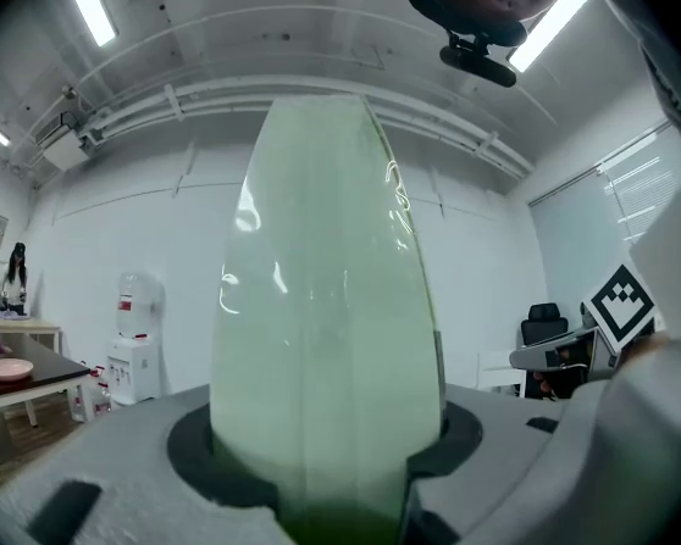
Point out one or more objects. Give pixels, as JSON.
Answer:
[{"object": "pale green flat panel", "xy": [326, 315]}, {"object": "water dispenser", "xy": [136, 340]}, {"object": "pink dish", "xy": [6, 371]}]

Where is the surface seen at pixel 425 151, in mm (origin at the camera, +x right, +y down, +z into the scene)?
(1057, -1489, 1978)

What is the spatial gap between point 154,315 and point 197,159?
1572 millimetres

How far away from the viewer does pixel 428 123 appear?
143.9cm

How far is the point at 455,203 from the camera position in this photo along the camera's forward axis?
1.831 meters

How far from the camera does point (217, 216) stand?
1282 millimetres

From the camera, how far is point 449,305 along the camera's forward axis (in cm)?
148.6

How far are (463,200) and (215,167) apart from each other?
2.643 metres

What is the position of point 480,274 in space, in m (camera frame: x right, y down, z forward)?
(1.421, 0.010, 1.655)

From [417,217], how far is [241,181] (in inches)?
64.09

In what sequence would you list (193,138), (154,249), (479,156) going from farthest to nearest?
1. (479,156)
2. (193,138)
3. (154,249)

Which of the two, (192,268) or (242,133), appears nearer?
(192,268)

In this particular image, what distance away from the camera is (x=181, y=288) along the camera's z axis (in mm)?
1092

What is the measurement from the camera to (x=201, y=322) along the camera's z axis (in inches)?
42.13

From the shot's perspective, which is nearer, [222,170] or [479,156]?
[222,170]

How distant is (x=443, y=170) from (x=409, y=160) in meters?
0.475

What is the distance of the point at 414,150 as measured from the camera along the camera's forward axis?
1.940 metres

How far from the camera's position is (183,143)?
4.656ft
